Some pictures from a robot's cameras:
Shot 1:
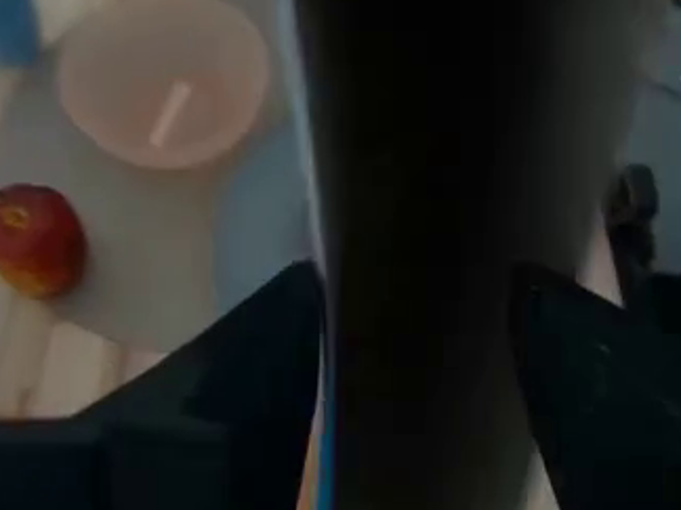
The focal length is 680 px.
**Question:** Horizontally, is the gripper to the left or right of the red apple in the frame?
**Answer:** right

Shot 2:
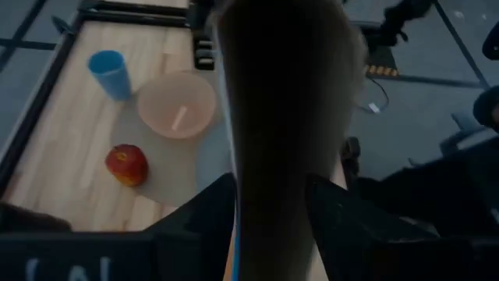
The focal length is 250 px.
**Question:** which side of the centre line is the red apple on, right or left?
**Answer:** left

